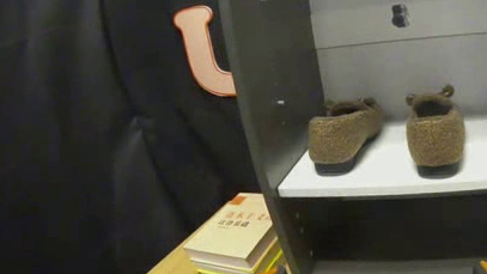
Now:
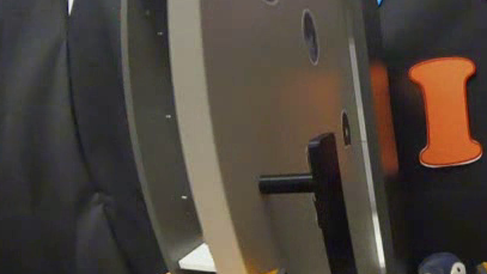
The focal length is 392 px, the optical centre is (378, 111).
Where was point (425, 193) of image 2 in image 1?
out of view
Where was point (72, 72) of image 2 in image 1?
out of view
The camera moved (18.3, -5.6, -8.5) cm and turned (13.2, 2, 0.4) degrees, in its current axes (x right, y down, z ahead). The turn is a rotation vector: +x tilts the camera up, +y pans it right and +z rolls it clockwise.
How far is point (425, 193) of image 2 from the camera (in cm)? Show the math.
Match in image 1: out of view, so can't triangulate
Depth by eye ≈ 92.8 cm
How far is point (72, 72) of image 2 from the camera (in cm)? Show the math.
Match in image 1: out of view, so can't triangulate
Depth by eye ≈ 107.7 cm
